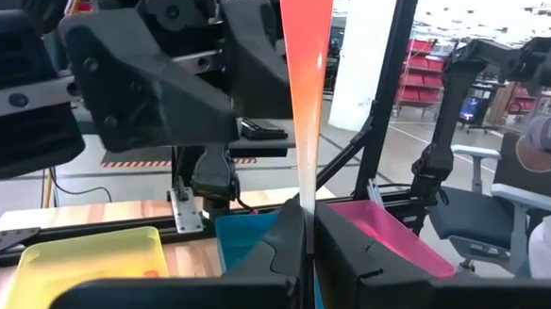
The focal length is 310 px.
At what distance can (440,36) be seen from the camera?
452.6 cm

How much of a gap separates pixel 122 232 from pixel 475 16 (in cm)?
533.3

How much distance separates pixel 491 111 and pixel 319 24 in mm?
5550

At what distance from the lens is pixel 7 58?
12.7cm

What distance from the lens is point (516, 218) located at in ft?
3.858

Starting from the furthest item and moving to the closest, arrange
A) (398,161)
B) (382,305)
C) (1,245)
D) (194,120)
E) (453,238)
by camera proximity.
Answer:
(398,161)
(453,238)
(1,245)
(194,120)
(382,305)

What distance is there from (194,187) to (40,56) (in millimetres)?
479

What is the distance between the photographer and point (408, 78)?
4.853 m

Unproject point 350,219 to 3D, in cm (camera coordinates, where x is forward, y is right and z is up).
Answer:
(71.5, 17.7, -15.5)

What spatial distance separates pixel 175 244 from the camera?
1.950ft

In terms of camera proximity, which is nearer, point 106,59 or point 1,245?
point 106,59

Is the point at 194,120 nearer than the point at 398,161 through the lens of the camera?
Yes

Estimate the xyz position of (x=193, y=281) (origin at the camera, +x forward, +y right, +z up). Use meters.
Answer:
(0.035, -0.009, -0.015)

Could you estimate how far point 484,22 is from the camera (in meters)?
4.283

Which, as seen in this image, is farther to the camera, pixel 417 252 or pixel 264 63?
pixel 417 252

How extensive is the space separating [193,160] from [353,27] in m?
3.797

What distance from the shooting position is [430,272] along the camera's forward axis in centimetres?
55.4

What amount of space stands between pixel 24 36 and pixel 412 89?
5.375 meters

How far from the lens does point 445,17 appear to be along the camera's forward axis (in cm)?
444.6

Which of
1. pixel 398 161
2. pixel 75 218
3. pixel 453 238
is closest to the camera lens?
pixel 75 218

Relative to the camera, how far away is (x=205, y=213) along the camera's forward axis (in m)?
0.645

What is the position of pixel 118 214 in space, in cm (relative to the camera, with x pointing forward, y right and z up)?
(66.0, -34.0, -13.0)

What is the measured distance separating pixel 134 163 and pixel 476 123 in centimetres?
477.4
